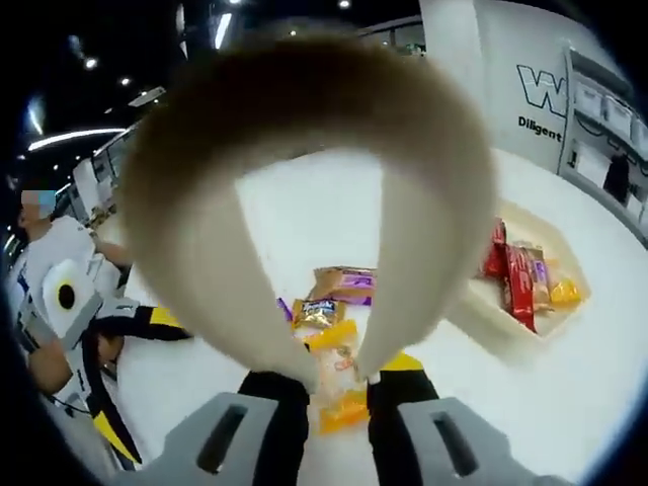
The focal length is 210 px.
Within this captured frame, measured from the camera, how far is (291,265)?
220mm

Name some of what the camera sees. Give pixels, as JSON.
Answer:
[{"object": "yellow snack packet", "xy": [339, 390]}, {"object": "table", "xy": [567, 395]}]

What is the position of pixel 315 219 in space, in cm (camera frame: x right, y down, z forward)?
(-2.7, -4.3, 28.4)

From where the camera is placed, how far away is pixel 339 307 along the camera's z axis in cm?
16.4

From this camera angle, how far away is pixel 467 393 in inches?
4.08

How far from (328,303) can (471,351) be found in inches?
4.82

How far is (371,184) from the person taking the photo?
0.36 m

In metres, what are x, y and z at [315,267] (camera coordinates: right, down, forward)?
(-0.020, 0.016, 0.214)

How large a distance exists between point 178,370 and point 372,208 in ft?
0.99

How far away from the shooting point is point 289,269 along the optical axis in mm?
215

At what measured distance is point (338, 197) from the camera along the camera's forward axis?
328mm

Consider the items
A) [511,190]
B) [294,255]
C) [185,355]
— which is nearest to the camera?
[185,355]

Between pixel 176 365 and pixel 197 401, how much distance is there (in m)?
0.04

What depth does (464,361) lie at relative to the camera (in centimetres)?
12.2

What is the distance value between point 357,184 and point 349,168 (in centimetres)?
9.6

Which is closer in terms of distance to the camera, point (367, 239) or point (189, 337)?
point (189, 337)

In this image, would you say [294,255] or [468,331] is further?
[294,255]

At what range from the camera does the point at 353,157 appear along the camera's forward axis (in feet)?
1.66
